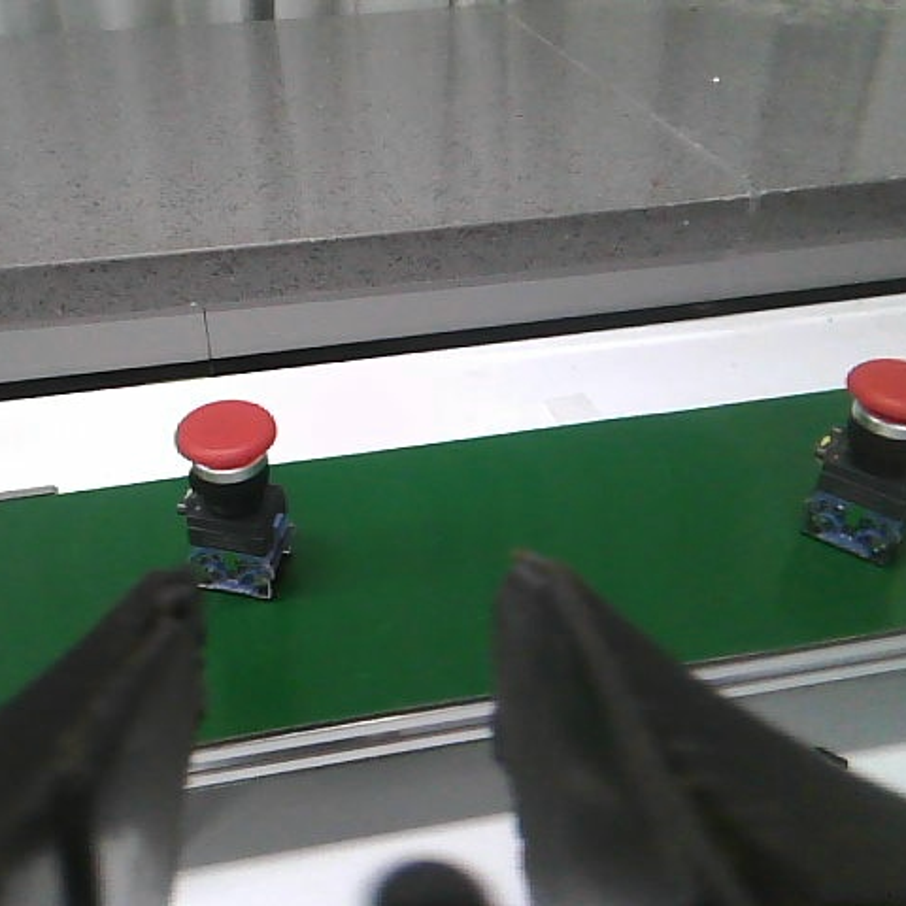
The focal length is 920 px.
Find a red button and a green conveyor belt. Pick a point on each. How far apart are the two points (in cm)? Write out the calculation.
Red button: at (231, 433), depth ≈ 33.8 cm
Green conveyor belt: at (671, 508), depth ≈ 40.7 cm
Gap across the image ≈ 18.8 cm
Depth gap = 40.7 - 33.8 = 6.9 cm
Straight-line distance = sqrt(gap across the image^2 + depth gap^2) = sqrt(18.8^2 + 6.9^2) = 20.0 cm
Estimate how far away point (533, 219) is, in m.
0.602
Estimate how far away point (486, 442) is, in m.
0.454
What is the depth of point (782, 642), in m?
0.341
